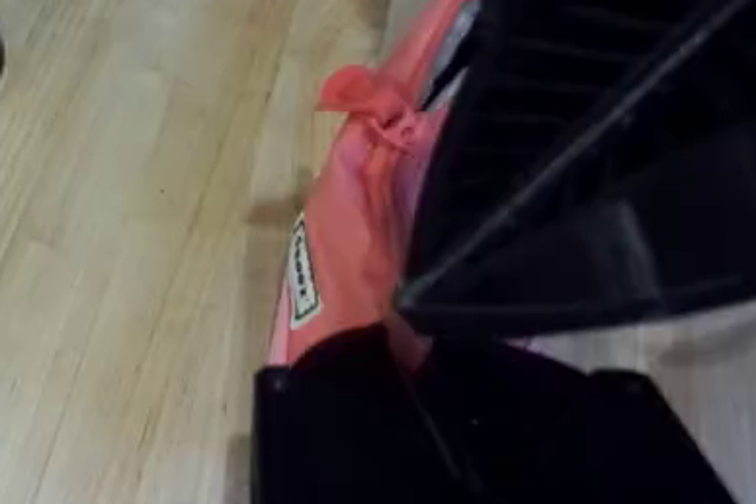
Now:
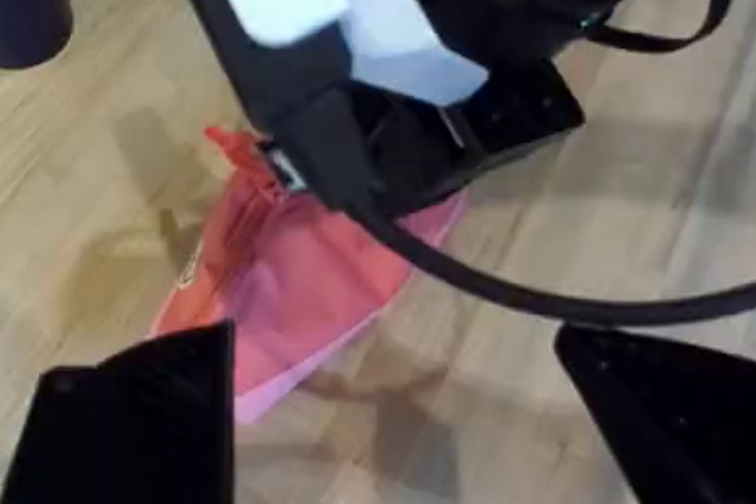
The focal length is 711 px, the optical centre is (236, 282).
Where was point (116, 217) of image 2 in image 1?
[151, 267]
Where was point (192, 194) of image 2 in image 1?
[241, 201]
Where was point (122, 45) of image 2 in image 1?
[76, 49]
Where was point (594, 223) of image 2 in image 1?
out of view
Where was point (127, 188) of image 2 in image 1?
[153, 221]
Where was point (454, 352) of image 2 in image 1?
hidden
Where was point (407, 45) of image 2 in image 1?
out of view
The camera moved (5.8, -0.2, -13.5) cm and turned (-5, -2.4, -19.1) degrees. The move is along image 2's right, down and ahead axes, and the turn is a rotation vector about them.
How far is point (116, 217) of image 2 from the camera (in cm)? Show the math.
In image 1: (151, 267)
Lens distortion: small
Without the rotation = (151, 267) rotated by (5, 2.4, 19.1) degrees = (200, 184)
Disparity in x = 200 - 116 = 84 px
Pixels from centre = 200 - 236 = -36 px
Depth = (focal length · move right - pixels from centre · move ahead) / disparity = (711 · 5.8 - (-36) · (-13.5)) / 84 = (4123.8 - 486) / 84 = 3637.8 / 84 = 43.3 cm
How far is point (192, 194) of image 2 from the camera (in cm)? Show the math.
In image 1: (241, 201)
Lens distortion: small
Without the rotation = (241, 201) rotated by (5, 2.4, 19.1) degrees = (308, 149)
Disparity in x = 308 - 192 = 116 px
Pixels from centre = 308 - 236 = 72 px
Depth = (focal length · move right - pixels from centre · move ahead) / disparity = (711 · 5.8 - 72 · (-13.5)) / 116 = (4123.8 - (-972)) / 116 = 5095.8 / 116 = 43.9 cm
